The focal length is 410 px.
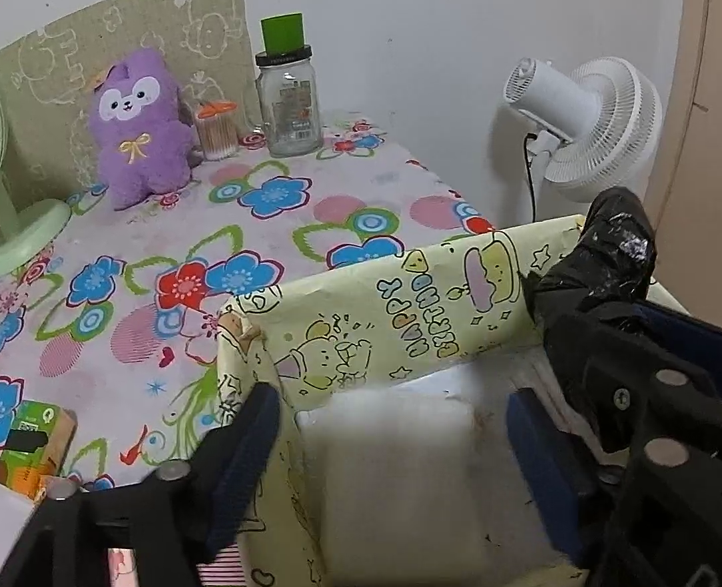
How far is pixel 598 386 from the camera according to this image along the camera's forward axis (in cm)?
8.6

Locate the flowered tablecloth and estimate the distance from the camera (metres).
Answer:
(280,244), 0.372 metres

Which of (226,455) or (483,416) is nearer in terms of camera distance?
(226,455)

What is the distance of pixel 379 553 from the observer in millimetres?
167

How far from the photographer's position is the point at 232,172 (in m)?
0.50

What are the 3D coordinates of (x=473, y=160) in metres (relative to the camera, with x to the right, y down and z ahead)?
(0.229, -0.275, 0.793)

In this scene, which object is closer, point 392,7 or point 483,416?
point 483,416

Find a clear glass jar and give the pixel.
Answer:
[290, 98]

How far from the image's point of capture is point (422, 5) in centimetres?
55.7

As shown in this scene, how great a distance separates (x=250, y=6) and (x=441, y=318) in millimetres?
556

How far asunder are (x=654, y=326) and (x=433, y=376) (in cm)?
14.6

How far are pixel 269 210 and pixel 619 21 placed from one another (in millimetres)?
895

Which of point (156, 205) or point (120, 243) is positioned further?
point (156, 205)

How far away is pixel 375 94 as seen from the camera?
2.105ft

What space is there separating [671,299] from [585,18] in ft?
2.73

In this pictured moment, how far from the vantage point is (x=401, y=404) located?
219mm

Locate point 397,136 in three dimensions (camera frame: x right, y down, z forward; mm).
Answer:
(63, -285, 706)

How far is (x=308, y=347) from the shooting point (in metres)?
0.20

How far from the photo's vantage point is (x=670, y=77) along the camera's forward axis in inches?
30.24
